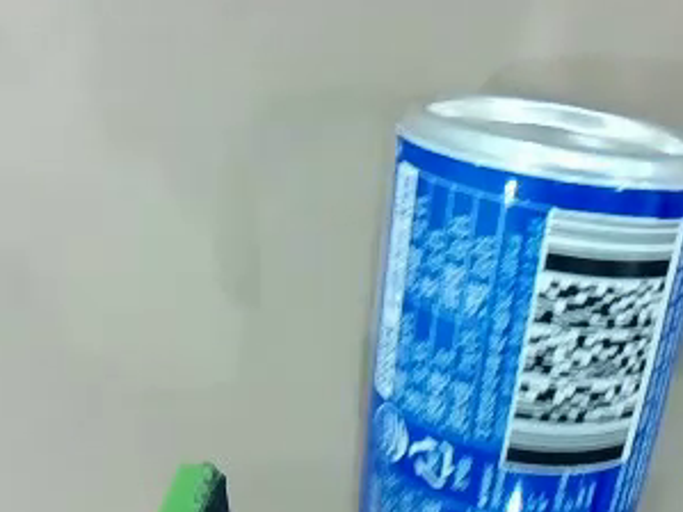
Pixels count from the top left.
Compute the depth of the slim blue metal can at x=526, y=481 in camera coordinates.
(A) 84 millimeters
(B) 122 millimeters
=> B
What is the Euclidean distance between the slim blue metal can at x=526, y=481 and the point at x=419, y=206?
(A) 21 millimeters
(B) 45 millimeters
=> B
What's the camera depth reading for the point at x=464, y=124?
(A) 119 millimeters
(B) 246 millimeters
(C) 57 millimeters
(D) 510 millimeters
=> A
